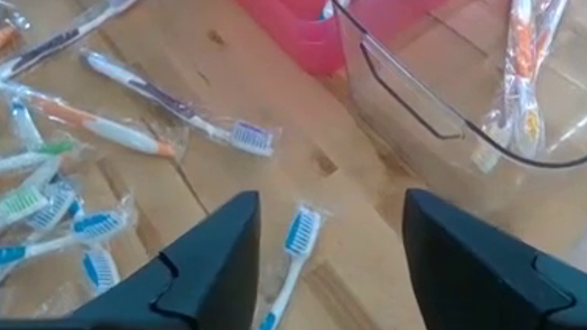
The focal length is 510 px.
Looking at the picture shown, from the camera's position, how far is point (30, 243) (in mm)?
318

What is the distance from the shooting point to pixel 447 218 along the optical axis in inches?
3.55

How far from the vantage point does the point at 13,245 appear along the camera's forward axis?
1.044ft

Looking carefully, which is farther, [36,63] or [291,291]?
[36,63]

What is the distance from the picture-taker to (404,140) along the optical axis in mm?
344

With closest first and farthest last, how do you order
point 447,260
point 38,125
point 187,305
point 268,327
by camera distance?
point 187,305 → point 447,260 → point 268,327 → point 38,125

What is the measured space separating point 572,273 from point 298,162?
0.28 metres

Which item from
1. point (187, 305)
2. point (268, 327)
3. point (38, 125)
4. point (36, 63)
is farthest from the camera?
point (36, 63)

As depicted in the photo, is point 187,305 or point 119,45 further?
point 119,45

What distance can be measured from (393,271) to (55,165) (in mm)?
236

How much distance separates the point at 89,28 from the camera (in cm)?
41.9

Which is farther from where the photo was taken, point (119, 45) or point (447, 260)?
point (119, 45)

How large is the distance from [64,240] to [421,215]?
0.915 feet

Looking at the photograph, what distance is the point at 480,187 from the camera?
0.32m

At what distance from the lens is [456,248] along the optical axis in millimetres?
81

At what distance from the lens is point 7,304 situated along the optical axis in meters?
0.31

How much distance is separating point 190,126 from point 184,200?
5.6cm

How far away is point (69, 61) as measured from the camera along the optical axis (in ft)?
1.33

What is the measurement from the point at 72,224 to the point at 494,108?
28.6 cm

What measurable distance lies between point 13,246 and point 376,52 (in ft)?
0.82

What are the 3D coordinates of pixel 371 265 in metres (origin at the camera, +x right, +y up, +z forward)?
(0.047, -0.059, 0.309)

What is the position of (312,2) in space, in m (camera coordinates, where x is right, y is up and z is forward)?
(0.015, 0.135, 0.413)

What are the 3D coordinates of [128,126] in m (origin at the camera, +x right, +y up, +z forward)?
(-0.119, 0.028, 0.366)
